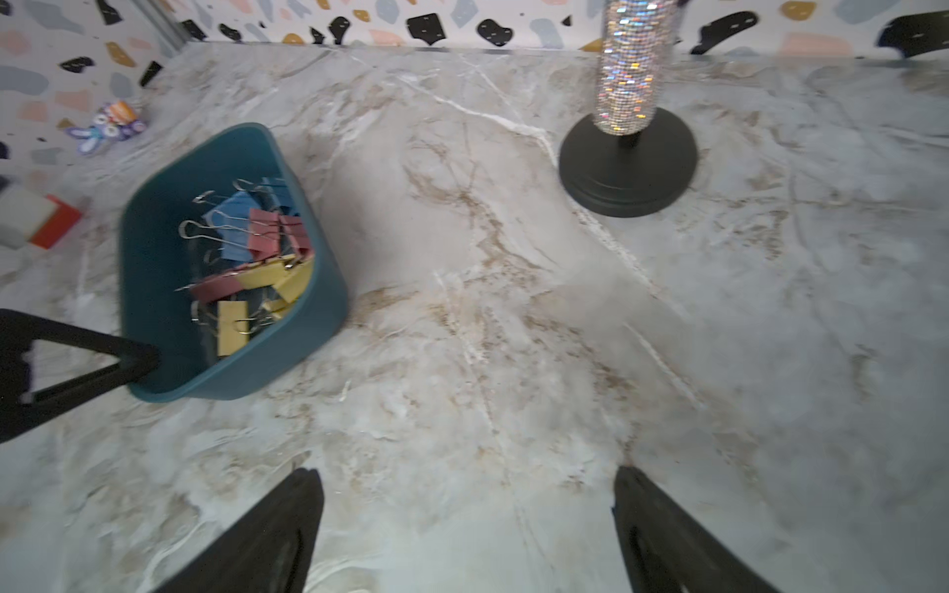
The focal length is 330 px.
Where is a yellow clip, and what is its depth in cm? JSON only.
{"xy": [232, 310], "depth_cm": 31.0}
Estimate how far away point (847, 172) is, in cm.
25.5
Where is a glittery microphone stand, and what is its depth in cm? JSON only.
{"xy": [627, 151], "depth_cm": 27.8}
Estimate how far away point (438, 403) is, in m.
0.25
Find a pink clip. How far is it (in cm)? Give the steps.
Location: (265, 231)
Edge pixels: (263, 210), (263, 259)
Span in the image = 259 − 210 = 49 px
Real span ≈ 4.7 cm
Distance = focal length × real span / span in the image = 330 × 4.7 / 49 = 31.7 cm
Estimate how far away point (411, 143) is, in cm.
37.1
